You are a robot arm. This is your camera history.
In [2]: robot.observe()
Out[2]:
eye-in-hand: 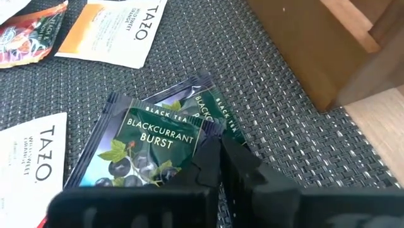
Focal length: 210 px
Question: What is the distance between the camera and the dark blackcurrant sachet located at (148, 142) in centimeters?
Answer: 10.8

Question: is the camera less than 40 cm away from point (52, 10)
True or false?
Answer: True.

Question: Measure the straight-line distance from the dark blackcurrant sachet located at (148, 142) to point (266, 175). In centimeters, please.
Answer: 6.5

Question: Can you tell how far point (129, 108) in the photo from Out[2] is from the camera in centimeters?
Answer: 12.1

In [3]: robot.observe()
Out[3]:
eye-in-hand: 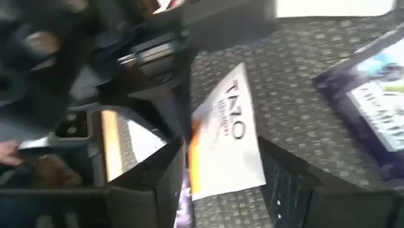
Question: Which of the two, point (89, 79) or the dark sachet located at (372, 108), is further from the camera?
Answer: point (89, 79)

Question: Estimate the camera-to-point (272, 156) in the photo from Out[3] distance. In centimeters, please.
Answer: 8.8

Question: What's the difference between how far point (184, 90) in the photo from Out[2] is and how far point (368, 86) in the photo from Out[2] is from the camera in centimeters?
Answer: 3.6

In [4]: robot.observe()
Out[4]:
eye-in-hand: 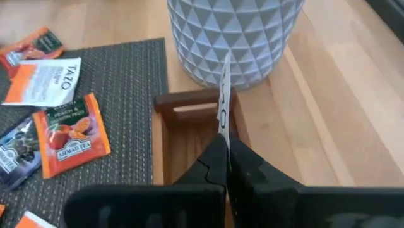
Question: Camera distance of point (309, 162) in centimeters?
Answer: 19.9

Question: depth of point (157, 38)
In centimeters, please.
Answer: 29.1

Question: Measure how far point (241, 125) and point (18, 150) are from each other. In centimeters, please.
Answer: 23.0

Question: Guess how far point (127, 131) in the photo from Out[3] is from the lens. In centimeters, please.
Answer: 22.7

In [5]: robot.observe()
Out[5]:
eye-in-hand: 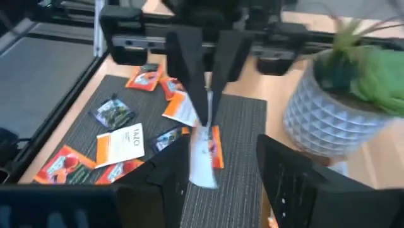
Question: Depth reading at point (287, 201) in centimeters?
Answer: 7.6

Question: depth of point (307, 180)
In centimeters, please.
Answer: 6.4

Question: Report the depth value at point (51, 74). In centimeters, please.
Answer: 144.4

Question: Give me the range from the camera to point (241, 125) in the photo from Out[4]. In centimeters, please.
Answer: 17.2

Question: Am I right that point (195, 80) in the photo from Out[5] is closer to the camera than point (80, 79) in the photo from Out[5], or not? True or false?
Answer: True.

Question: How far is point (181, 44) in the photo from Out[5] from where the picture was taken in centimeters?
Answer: 17.6

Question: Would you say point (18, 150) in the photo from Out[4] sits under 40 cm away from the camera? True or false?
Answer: True.

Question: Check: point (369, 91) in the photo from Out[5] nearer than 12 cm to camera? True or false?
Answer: False.

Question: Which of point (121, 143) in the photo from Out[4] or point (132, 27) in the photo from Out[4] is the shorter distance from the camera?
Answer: point (121, 143) in the photo from Out[4]

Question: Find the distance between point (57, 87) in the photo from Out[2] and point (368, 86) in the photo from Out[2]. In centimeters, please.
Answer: 18.7

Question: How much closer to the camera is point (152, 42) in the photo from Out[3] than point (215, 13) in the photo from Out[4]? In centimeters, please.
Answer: 4.5

